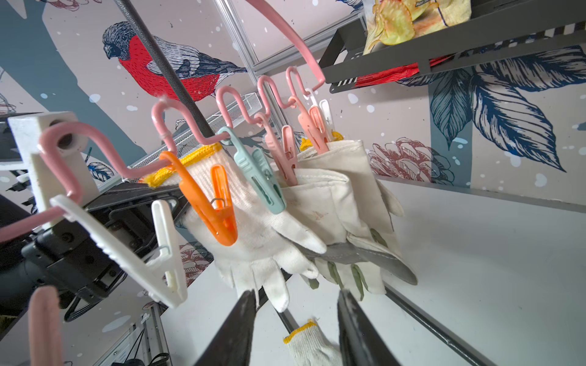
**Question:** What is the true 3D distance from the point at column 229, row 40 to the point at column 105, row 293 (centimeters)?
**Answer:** 78.0 cm

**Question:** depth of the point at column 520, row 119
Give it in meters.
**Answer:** 0.405 m

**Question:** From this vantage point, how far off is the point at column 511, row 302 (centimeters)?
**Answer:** 32.9 cm

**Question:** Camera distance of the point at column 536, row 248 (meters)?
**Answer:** 0.364 m

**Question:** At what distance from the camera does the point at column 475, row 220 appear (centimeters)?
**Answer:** 44.3 cm

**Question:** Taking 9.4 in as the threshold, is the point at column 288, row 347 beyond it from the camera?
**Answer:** Yep

